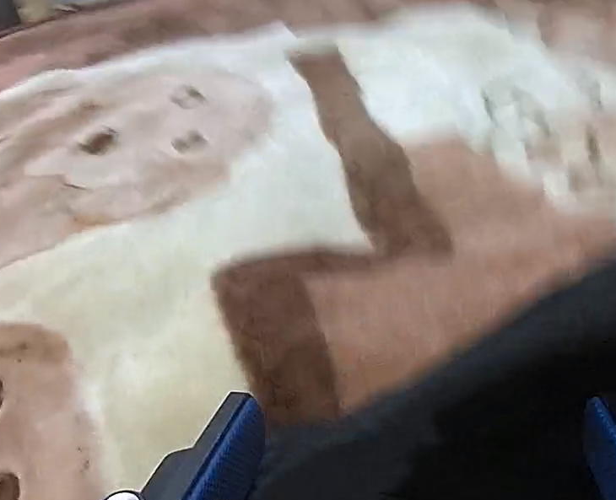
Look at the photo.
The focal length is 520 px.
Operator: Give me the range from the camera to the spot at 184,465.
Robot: The depth is 9.5 cm.
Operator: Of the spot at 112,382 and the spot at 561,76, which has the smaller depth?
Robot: Going with the spot at 112,382.
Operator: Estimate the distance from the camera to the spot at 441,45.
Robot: Its depth is about 58.2 cm.
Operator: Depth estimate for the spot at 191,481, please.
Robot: Looks like 8.9 cm.
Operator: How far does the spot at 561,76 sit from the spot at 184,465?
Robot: 58.5 cm or so.
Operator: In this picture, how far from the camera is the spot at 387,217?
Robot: 39.6 cm or so.
